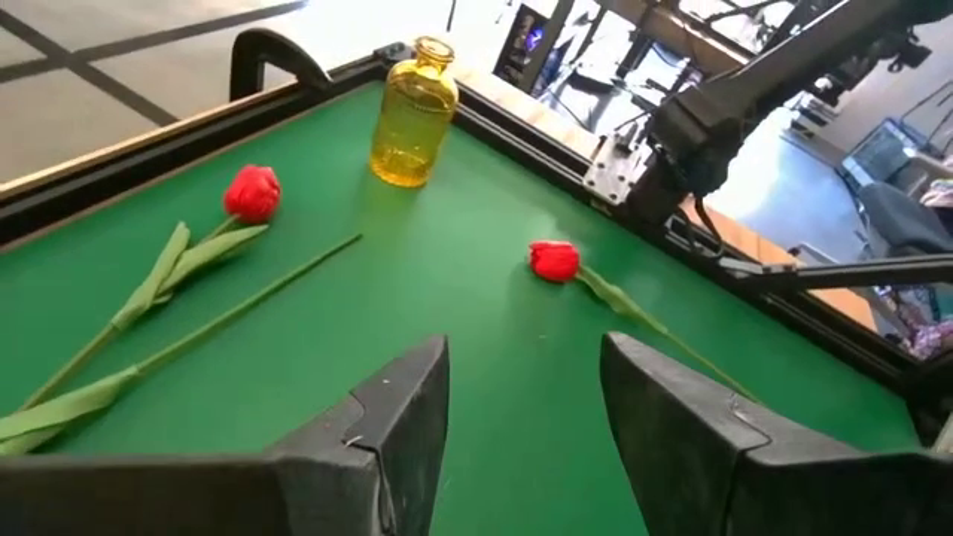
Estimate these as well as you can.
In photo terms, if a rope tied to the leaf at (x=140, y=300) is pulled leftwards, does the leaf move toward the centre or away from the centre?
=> Away from the centre.
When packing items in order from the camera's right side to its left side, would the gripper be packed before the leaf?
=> Yes.
